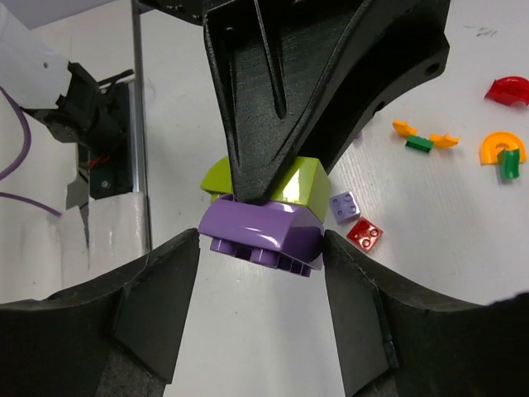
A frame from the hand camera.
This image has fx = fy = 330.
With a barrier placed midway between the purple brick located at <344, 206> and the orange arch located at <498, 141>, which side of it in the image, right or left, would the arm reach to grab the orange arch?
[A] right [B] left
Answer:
A
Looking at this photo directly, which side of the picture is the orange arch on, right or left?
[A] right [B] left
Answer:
A
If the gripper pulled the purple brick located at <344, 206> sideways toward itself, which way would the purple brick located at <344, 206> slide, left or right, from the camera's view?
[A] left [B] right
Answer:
A
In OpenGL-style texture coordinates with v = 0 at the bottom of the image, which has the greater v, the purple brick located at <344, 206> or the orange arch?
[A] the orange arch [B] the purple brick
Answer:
A
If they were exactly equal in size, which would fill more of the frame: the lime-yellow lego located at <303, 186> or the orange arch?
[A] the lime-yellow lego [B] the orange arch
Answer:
A
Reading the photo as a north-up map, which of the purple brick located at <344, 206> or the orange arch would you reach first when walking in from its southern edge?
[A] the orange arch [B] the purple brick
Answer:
B
